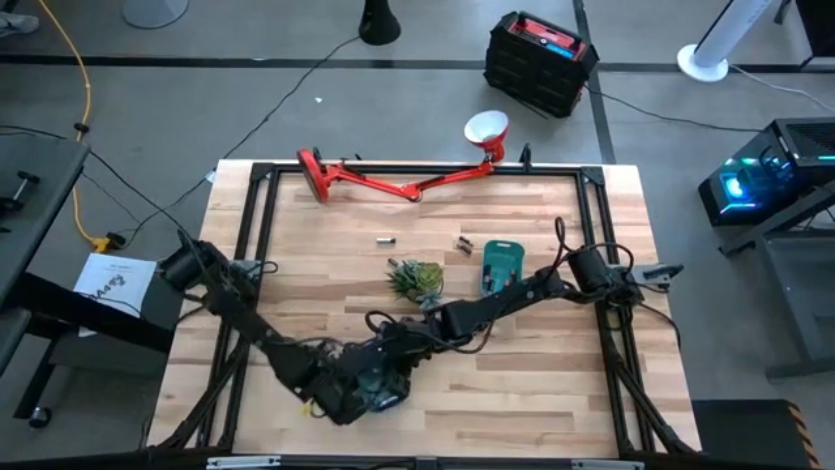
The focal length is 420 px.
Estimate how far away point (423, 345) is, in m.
0.76
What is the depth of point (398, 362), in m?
0.86
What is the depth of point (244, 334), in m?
0.67
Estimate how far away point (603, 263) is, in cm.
70.8
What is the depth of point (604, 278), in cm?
69.2
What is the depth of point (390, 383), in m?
0.79
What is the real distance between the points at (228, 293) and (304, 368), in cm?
18.7
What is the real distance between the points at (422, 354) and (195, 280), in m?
0.43
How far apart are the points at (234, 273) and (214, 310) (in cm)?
27.9
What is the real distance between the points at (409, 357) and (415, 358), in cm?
1.3
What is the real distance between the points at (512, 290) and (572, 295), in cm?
9.8
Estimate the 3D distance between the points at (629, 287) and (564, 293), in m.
0.28
